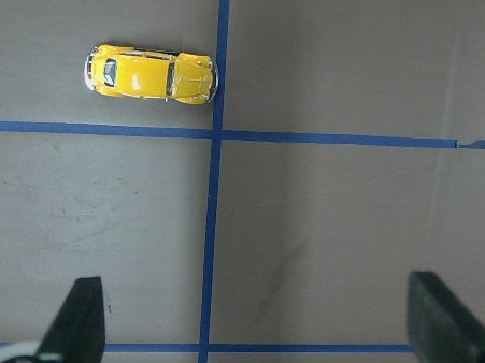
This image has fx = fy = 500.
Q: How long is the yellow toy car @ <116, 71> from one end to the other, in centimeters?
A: Somewhere around 12.9 cm.
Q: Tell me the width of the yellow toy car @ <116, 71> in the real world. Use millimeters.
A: About 46 mm.
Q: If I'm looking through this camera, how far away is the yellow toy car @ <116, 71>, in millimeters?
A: The yellow toy car @ <116, 71> sits about 454 mm away.
